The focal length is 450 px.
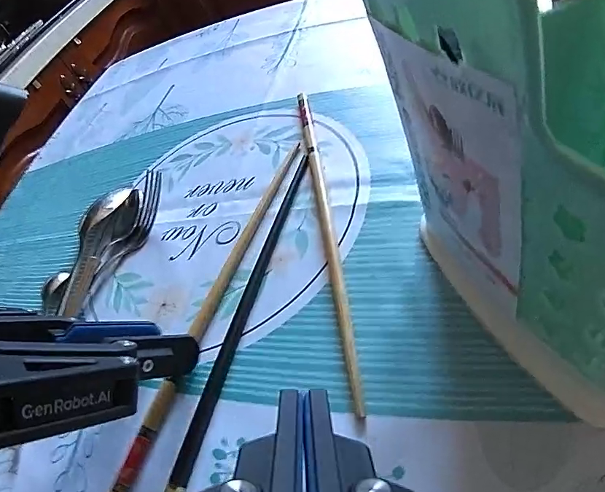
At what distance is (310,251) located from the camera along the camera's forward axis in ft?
0.788

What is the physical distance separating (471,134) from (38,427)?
0.505 ft

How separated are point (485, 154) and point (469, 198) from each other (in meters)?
0.026

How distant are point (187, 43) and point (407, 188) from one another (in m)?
0.428

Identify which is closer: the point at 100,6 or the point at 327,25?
the point at 327,25

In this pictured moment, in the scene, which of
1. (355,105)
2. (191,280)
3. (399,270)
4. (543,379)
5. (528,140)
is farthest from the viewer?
(355,105)

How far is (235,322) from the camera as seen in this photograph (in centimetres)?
22.0

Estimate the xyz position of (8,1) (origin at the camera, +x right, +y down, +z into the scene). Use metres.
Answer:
(-0.555, -0.484, 0.622)

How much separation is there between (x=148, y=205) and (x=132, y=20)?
65.9cm

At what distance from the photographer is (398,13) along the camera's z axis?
4.15 inches

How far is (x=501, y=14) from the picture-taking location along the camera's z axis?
7.3cm

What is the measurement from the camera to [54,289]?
0.273 metres

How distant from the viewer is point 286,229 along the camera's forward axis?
0.257 m

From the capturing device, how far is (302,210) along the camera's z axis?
26.2 centimetres

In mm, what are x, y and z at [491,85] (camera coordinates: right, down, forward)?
(43, -38, 92)

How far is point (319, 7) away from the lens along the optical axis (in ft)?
1.490

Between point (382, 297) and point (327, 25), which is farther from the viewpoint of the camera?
point (327, 25)
